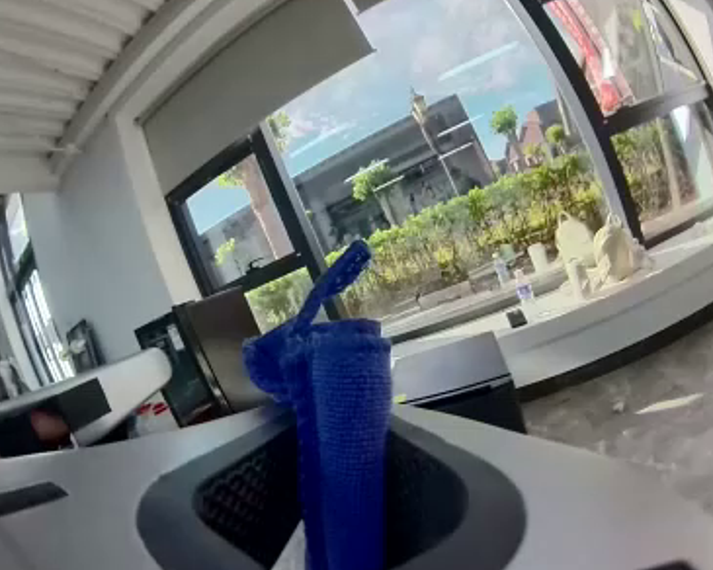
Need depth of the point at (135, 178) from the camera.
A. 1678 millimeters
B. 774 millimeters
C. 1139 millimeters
A
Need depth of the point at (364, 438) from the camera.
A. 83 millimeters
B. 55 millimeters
A
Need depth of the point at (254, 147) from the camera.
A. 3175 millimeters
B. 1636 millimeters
B
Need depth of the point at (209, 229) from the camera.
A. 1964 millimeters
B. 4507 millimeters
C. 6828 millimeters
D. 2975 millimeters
A
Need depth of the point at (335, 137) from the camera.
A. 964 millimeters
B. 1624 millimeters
B
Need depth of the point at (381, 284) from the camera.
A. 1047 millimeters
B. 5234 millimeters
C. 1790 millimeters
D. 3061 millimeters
C
